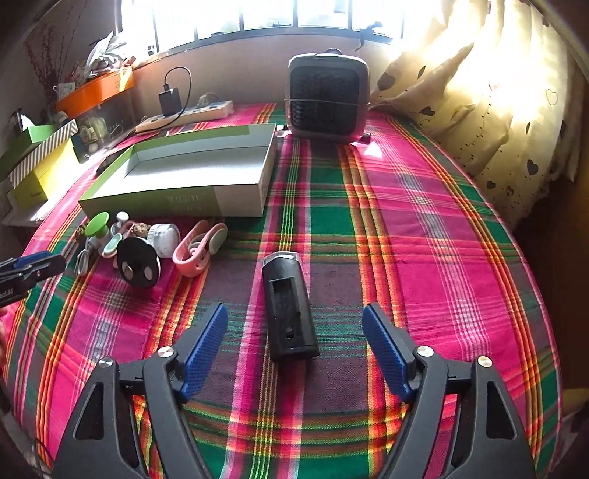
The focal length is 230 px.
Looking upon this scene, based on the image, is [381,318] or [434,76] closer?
[381,318]

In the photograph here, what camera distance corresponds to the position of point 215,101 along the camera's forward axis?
1.550ft

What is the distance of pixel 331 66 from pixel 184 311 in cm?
31.1

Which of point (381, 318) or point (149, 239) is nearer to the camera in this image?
point (381, 318)

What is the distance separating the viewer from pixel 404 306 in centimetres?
13.9

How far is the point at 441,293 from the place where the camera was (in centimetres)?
14.3

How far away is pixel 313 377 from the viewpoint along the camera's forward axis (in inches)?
4.40

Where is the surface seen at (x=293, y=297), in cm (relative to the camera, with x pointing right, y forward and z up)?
(0.0, 12.3, -2.8)

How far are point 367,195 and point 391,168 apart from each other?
0.084 metres

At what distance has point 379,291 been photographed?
14.8cm

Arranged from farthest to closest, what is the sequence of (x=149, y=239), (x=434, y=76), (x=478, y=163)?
(x=478, y=163) → (x=434, y=76) → (x=149, y=239)

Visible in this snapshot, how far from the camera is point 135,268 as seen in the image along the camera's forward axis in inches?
5.60

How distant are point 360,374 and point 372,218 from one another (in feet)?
0.443

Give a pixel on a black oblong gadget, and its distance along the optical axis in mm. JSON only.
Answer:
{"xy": [289, 306], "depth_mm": 120}

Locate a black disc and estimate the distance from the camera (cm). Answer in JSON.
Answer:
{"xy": [139, 266], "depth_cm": 14.2}

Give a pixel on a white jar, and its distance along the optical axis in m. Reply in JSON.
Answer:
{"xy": [166, 238], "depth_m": 0.153}

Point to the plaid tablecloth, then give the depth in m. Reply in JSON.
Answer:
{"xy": [423, 228], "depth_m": 0.187}

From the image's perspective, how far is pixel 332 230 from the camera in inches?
7.32

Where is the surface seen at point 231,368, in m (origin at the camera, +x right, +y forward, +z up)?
(-0.036, 0.115, -0.071)

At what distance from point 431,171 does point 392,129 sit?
17.3 cm

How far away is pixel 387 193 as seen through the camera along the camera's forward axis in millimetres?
221

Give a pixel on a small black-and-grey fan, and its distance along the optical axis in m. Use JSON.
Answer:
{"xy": [328, 100], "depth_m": 0.252}
